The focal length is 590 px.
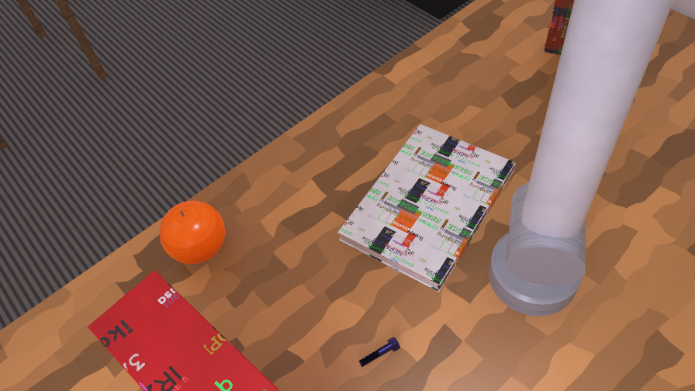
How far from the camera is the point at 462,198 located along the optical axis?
2.278 feet

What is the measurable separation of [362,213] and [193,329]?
0.323m

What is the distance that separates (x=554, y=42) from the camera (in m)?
0.833

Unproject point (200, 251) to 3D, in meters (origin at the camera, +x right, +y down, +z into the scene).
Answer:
(-0.163, 0.062, 0.655)

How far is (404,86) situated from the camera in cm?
83.8

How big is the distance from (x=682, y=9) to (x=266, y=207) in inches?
26.70

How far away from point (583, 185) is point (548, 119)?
6.6cm

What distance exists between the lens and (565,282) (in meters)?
0.563

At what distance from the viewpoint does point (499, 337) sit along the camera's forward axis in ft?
1.999

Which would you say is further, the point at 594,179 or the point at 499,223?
the point at 499,223

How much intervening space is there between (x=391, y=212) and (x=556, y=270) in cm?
20.7

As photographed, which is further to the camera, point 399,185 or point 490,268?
point 399,185

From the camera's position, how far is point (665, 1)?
1.097ft

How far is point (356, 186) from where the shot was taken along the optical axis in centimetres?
74.1

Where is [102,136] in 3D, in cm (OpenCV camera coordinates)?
(-74.7, -18.1, 180.8)

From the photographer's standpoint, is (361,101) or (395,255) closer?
(395,255)

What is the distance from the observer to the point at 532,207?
51.9cm
